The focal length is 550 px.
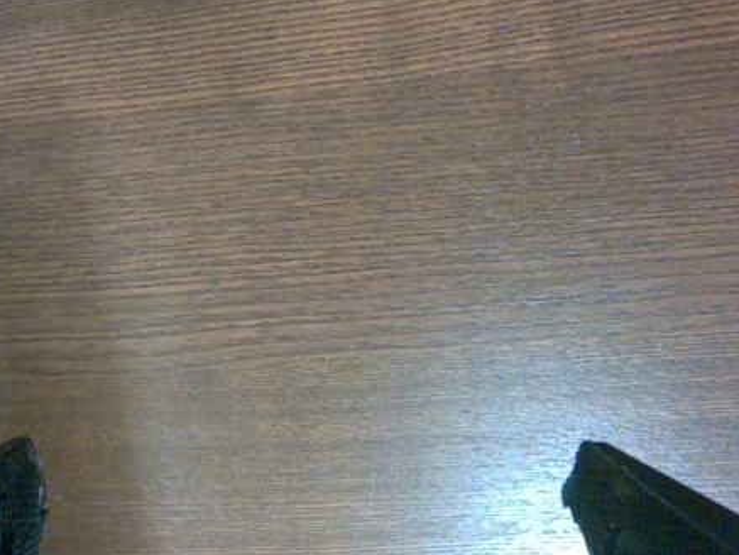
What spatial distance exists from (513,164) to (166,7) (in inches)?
5.69

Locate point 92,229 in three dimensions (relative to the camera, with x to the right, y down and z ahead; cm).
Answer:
(-11.2, -1.9, 21.0)

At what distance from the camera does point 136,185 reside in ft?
0.68

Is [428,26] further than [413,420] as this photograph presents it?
No

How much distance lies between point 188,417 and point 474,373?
0.12m

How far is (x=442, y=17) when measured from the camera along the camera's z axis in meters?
0.20

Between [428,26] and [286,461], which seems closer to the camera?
[428,26]

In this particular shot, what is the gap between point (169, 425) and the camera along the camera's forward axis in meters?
0.22

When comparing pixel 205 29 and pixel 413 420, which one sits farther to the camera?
pixel 413 420

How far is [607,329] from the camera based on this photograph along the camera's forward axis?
8.88 inches

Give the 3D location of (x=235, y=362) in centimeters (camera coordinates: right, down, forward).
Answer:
(-5.5, 3.5, 22.1)

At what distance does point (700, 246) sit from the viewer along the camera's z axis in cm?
22.2

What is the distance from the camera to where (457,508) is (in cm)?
23.5

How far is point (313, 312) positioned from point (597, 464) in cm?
14.1

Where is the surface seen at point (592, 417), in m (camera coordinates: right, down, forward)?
(0.088, 0.056, 0.231)

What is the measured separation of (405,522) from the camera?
0.23 meters

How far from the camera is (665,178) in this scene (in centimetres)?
21.7

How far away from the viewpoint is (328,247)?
0.22 metres

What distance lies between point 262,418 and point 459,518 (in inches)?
3.61

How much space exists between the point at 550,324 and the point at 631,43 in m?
0.11

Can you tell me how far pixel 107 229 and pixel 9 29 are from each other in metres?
0.09
